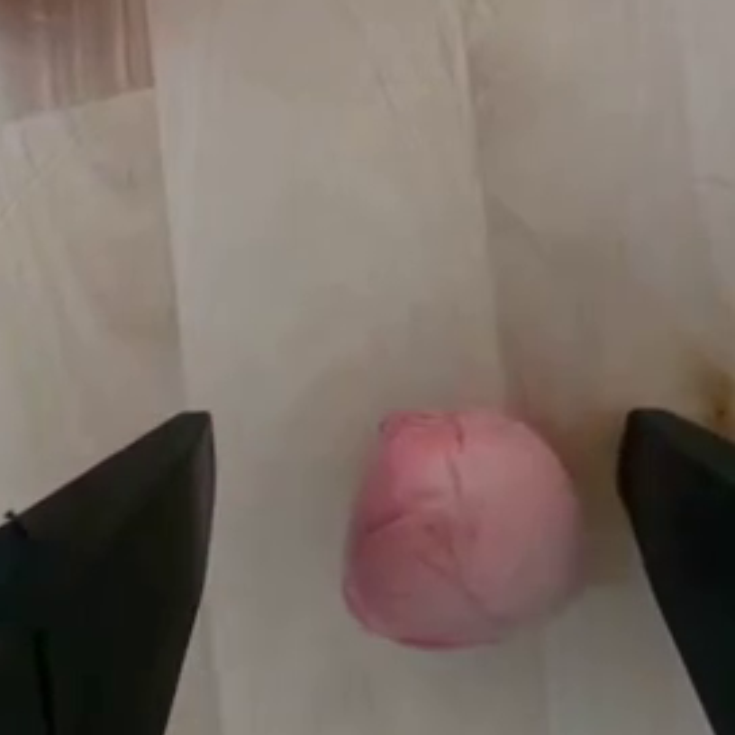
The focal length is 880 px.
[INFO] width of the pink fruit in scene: 2.6 cm
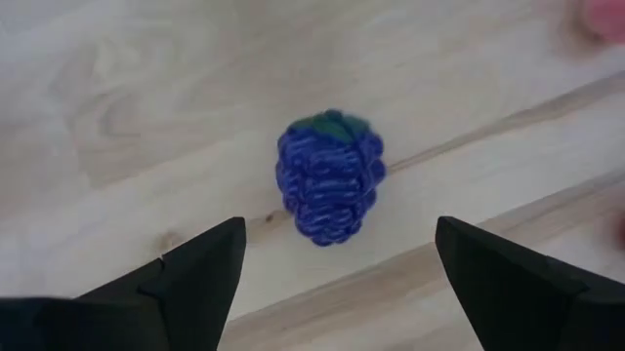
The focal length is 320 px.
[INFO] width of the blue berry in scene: 4.5 cm
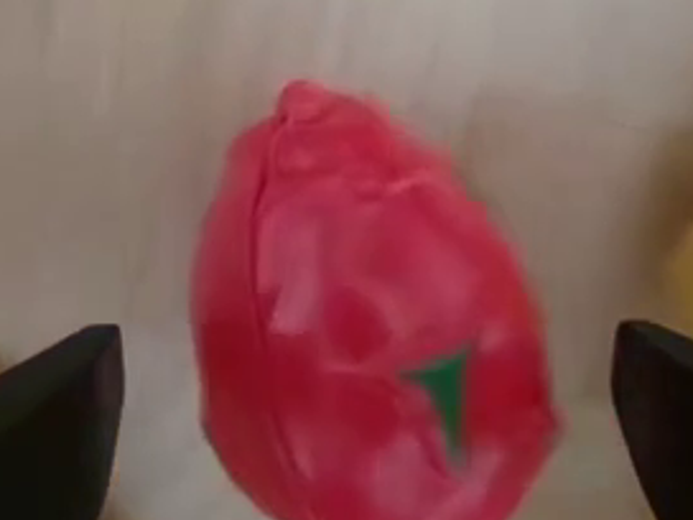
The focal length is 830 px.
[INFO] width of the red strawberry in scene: 5.1 cm
